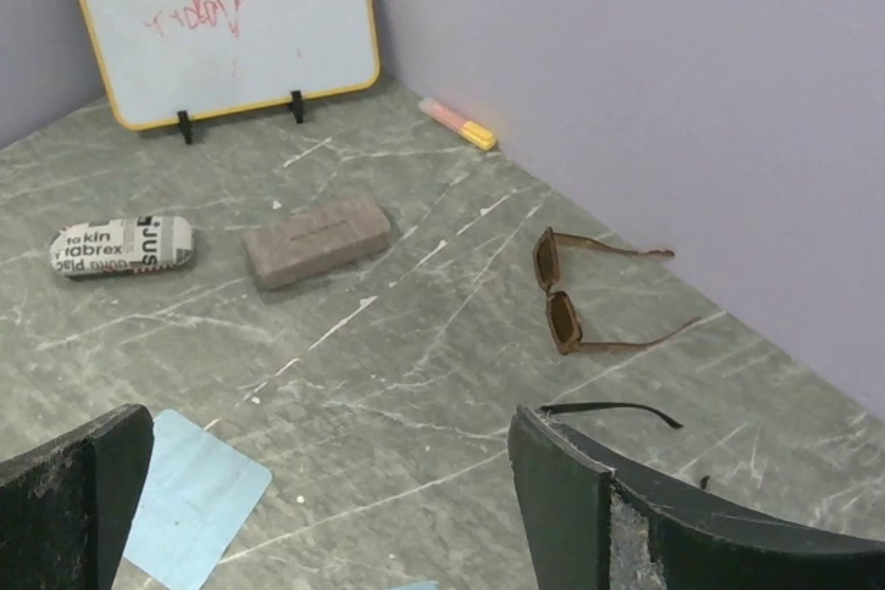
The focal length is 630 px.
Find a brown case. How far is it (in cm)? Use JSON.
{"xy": [323, 239], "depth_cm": 69.5}
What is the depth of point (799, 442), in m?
0.61
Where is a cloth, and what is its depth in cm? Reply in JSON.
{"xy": [205, 487], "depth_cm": 59.1}
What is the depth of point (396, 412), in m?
0.63
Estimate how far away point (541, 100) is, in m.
0.72
